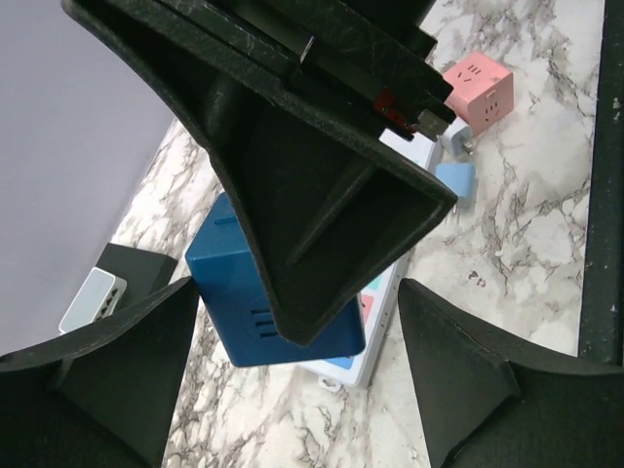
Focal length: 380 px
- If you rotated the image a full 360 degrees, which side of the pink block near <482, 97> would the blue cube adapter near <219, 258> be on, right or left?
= left
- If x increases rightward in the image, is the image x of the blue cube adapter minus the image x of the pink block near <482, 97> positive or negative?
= negative
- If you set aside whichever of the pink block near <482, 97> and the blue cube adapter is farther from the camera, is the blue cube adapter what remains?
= yes
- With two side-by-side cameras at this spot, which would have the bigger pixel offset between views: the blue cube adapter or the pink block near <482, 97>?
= the blue cube adapter
